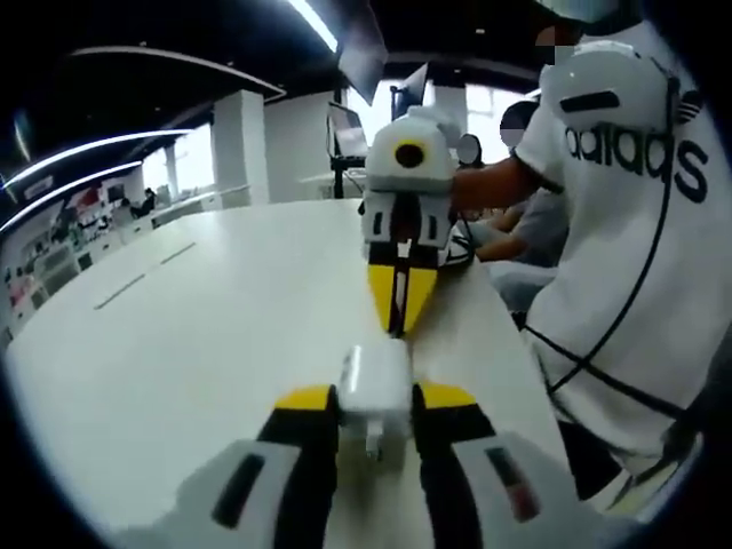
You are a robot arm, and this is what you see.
### Along the viewing direction, how far away is the spot at (233, 259)? (Unit: millimetres) Roughly is fine. Return JSON.
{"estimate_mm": 349}

### Camera distance of the spot at (200, 355)? (Unit: millimetres) Roughly is fine. Return JSON.
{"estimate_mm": 156}

### In terms of distance from the camera, by what margin does the spot at (267, 119) exceed the spot at (475, 292)? (Unit: millimetres) Roughly is fine. Return JSON.
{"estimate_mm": 3980}

### So how far away from us is the spot at (190, 249) in this picture? (Unit: millimetres) Roughly is fine. Return JSON.
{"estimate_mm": 417}

